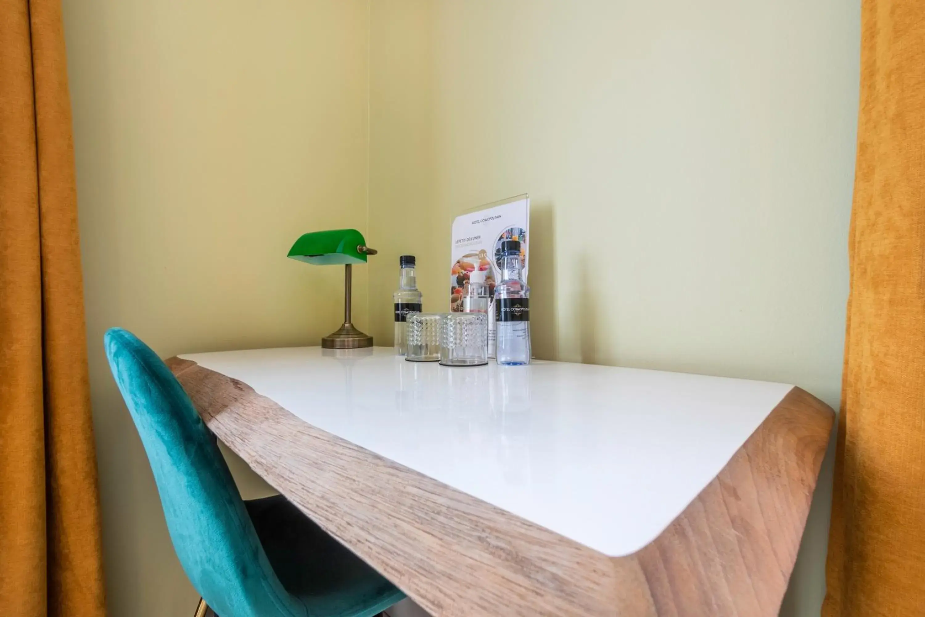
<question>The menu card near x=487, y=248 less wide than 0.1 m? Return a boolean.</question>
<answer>false</answer>
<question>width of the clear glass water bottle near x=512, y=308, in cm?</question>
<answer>The physical width of the clear glass water bottle near x=512, y=308 comes out to 6.1 cm.</answer>
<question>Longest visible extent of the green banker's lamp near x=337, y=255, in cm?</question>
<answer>A ruler laid along the green banker's lamp near x=337, y=255 would read about 29.0 cm.</answer>
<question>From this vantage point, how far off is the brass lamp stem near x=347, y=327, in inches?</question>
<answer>From where the picture was taken, the brass lamp stem near x=347, y=327 is about 52.3 in away.</answer>
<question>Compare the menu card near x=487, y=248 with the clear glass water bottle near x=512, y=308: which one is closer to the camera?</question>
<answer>Comparing the menu card near x=487, y=248 with the clear glass water bottle near x=512, y=308, the nearer to the camera is the clear glass water bottle.</answer>
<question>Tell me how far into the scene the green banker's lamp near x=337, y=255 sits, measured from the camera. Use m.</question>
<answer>Looking through the camera, the green banker's lamp near x=337, y=255 is about 1.274 m away.</answer>
